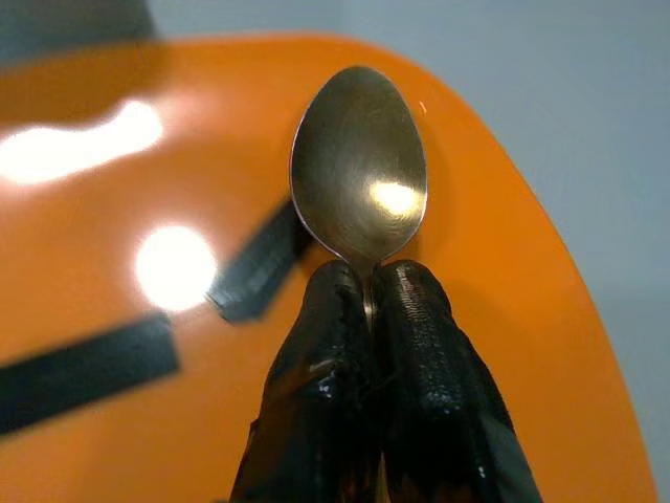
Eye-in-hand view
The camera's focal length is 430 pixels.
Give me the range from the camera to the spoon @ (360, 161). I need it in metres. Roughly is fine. 0.12 m or so.
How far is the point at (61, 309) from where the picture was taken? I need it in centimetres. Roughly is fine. 10 cm from the camera.
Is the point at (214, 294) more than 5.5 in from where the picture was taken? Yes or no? No
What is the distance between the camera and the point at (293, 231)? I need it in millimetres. Maybe 126 mm.
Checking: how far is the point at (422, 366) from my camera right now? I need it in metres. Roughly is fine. Roughly 0.06 m.
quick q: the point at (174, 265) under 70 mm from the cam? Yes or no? No
